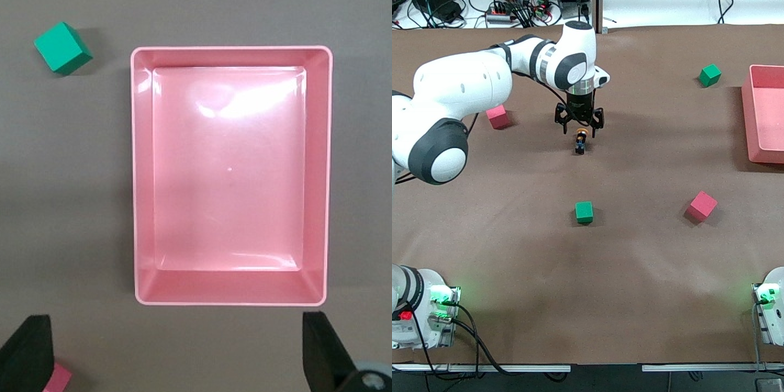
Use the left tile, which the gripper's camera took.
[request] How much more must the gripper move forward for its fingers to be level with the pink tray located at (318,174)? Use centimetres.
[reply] Something like 38.9 centimetres.
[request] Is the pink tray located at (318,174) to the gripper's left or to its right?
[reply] Pretty sure it's right.
